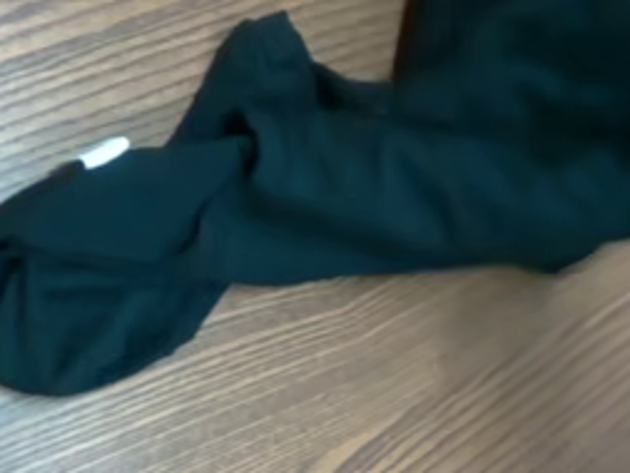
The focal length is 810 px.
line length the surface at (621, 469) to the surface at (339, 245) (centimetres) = 28
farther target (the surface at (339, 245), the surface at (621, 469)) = surface at (621, 469)
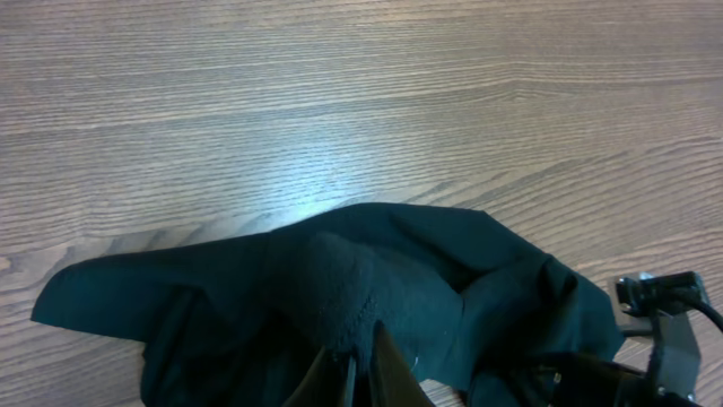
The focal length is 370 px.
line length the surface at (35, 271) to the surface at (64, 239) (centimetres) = 3
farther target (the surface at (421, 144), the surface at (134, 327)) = surface at (421, 144)
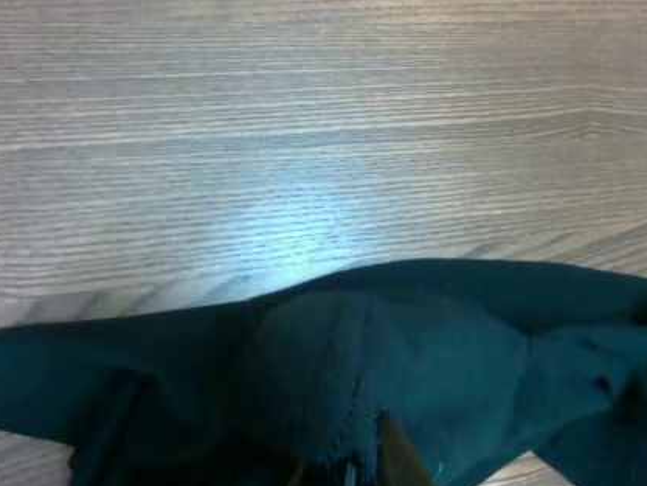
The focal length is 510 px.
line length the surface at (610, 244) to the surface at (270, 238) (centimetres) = 28
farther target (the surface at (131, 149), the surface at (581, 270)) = surface at (581, 270)
